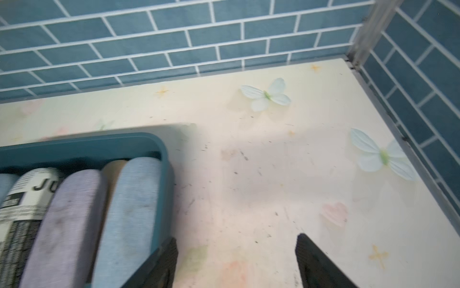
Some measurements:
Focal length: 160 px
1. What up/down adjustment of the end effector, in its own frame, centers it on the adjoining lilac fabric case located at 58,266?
Down by 92 millimetres
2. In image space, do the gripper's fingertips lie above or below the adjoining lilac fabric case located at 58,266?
Above
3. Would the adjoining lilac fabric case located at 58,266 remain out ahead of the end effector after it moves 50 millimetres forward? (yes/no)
No
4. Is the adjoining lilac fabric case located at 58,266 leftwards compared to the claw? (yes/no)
Yes
